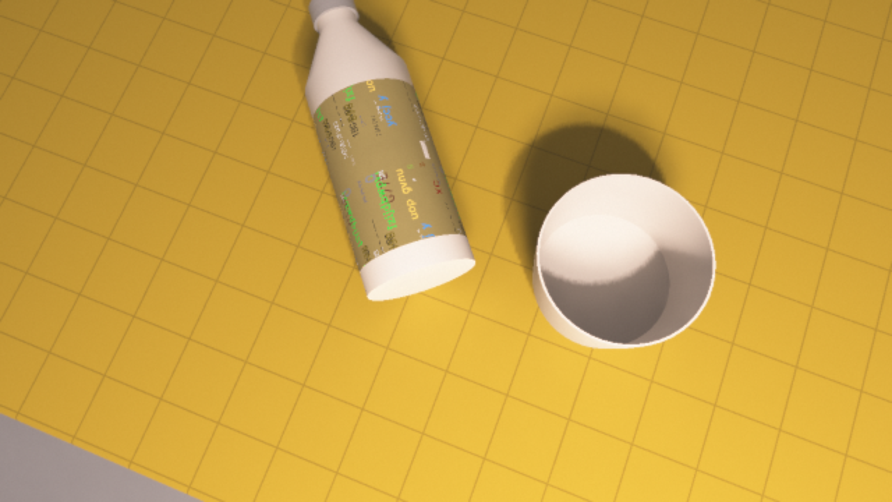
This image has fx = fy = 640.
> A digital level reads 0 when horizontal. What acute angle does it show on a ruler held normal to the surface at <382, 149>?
87°
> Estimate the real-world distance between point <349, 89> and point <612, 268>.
8 inches
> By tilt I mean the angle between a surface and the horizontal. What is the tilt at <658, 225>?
85°
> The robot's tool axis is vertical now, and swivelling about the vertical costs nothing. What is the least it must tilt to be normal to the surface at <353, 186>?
38°
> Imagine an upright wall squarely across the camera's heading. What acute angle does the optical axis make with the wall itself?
13°
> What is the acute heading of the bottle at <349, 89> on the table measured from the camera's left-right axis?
72°
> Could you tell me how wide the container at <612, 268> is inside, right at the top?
4 inches
